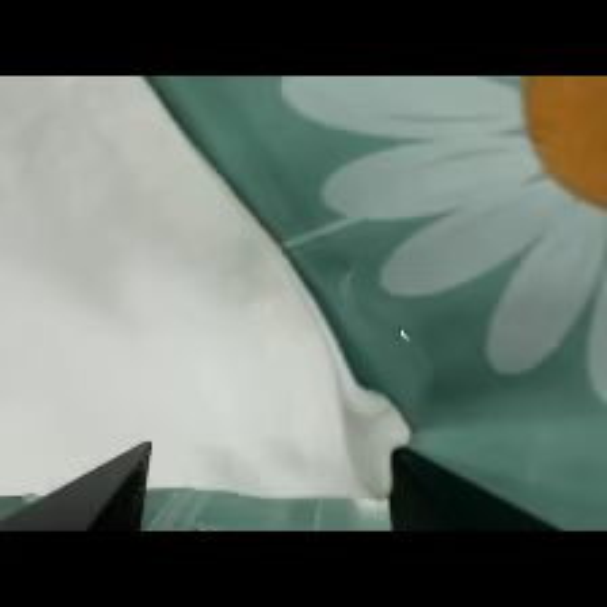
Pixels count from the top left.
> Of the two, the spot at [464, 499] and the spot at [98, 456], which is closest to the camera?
The spot at [464, 499] and the spot at [98, 456] differ in depth, and the closer of them is the spot at [464, 499].
